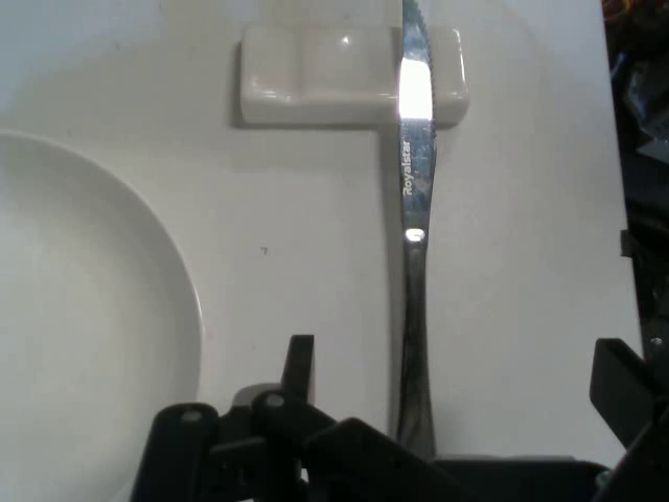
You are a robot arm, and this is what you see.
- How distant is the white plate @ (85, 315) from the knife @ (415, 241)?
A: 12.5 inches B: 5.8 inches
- B: 5.8 inches
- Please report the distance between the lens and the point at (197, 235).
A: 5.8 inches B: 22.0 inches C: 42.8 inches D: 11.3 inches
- D: 11.3 inches
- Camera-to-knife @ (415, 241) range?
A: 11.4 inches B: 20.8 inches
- A: 11.4 inches
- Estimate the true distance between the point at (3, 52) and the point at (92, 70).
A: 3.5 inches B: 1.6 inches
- B: 1.6 inches
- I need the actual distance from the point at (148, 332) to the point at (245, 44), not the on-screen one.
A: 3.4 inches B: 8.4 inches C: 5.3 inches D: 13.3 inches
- C: 5.3 inches
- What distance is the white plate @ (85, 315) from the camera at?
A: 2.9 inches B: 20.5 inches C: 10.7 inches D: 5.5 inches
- C: 10.7 inches
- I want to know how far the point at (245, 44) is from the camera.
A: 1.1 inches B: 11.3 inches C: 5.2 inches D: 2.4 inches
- B: 11.3 inches
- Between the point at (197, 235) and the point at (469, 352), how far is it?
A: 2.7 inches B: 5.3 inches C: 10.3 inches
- B: 5.3 inches
